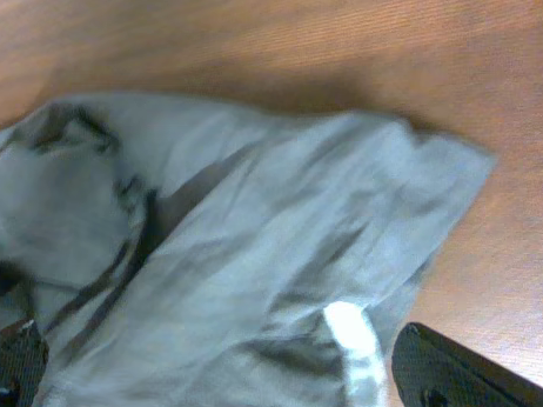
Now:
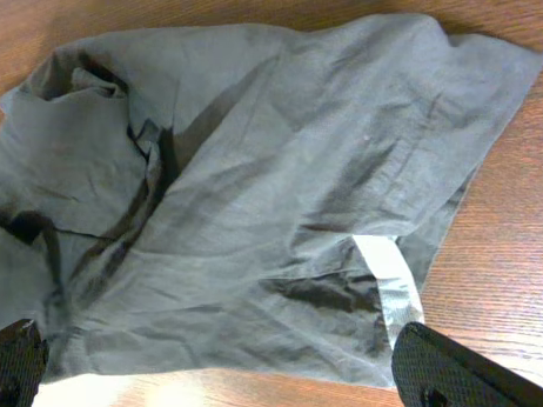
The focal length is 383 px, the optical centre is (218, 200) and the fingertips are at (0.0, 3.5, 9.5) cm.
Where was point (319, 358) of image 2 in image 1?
out of view
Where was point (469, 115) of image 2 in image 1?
[429, 205]
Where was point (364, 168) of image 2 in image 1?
[336, 247]
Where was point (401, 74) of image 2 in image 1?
[371, 169]
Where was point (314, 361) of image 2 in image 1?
out of view
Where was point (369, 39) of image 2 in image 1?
[345, 136]
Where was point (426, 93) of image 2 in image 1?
[391, 185]
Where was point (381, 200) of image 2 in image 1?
[350, 277]
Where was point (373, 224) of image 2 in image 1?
[342, 298]
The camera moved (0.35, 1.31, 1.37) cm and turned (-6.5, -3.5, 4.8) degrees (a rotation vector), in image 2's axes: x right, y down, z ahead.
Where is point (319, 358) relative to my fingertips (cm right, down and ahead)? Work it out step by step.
Same point in image 1: out of view, so can't triangulate
Estimated depth ≈ 27.5 cm
Right of the camera = (x - centre x) * depth / focal length = (319 - 218) * 27.5 / 383 = 7.3 cm
Down from the camera = (y - centre y) * depth / focal length = (358 - 200) * 27.5 / 383 = 11.3 cm
From the fingertips = (right, down, depth) - fingertips = (7.3, 11.3, 27.5) - (0.0, 3.5, 9.5) = (7.3, 7.8, 18.0) cm
If I closed now, would that point be between the fingertips? no
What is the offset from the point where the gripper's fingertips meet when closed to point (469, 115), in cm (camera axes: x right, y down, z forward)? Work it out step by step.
Same point in image 1: (429, 205)
Lens distortion: small
Corrected for the turn = (429, 205) rotated by (6.5, 3.5, -4.8) degrees = (460, 141)
Parallax in y = 141 - 115 = 26 px
Pixels from centre = 141 - 200 = -59 px
Depth = (focal length * move down - pixels from centre * move ahead) / parallax = (383 * 1.31 - (-59) * 1.37) / 26 = (501.73 - (-80.83)) / 26 = 582.56 / 26 = 22.4 cm
Right of the camera ≈ 14.9 cm
Down from the camera ≈ -5.0 cm
From the fingertips = (right, down, depth) - fingertips = (14.9, -5.0, 22.4) - (0.0, 3.5, 9.5) = (14.9, -8.5, 12.9) cm
If I closed now, would that point be between the fingertips? no
